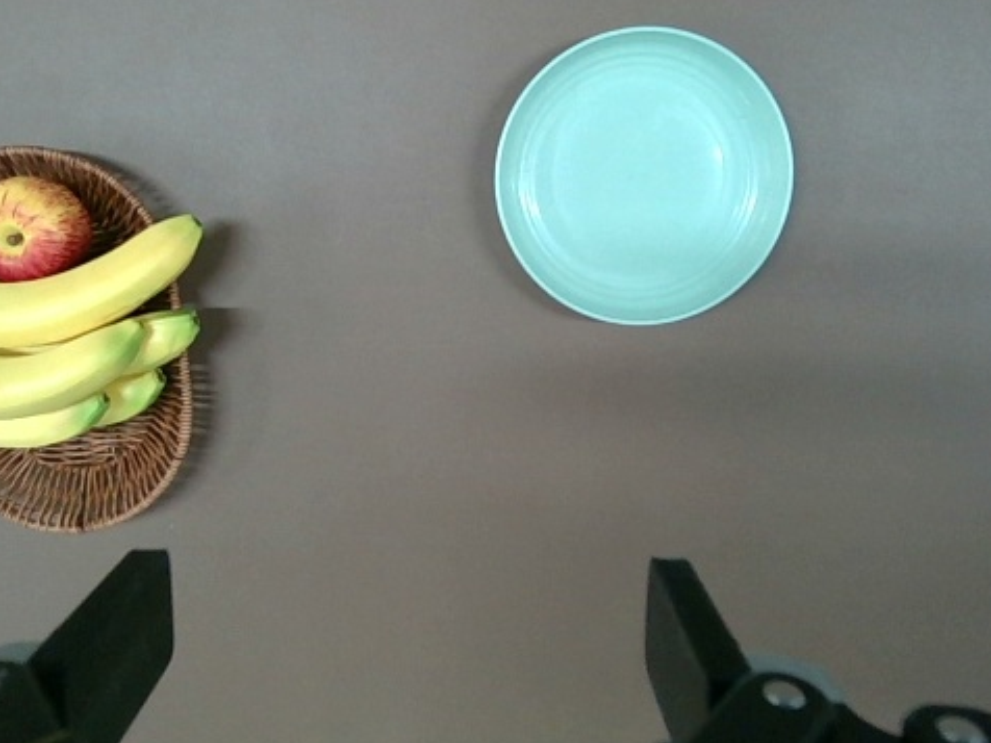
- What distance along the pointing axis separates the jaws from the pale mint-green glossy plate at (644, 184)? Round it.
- ~16 inches
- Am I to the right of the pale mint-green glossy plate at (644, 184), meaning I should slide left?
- no
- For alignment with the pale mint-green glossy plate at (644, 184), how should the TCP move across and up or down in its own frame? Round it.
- right: 5 inches, up: 4 inches
